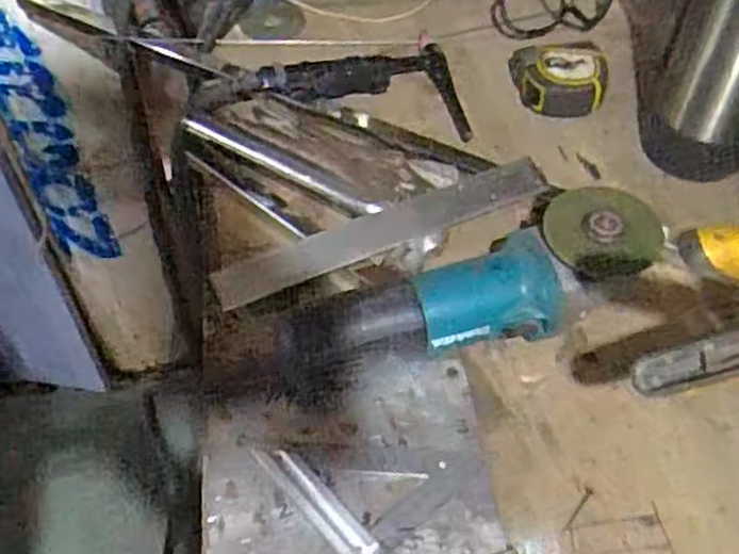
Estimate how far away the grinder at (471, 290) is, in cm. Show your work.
Endpoints: (301, 371), (654, 213)
Real span ≈ 28.2 cm
Span in the image = √((654 − 301)² + (371 − 213)²) = 387 px
Focal length ≈ 780 px
Distance from the camera = focal length × real span ÷ span in the image = 780 × 28.2 ÷ 387 = 56.8 cm
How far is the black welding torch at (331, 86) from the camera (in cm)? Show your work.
Endpoints: (191, 100), (472, 132)
Real span ≈ 27.2 cm
Span in the image = √((472 − 191)² + (132 − 100)²) = 283 px
Distance from the camera = focal length × real span ÷ span in the image = 780 × 27.2 ÷ 283 = 75.0 cm
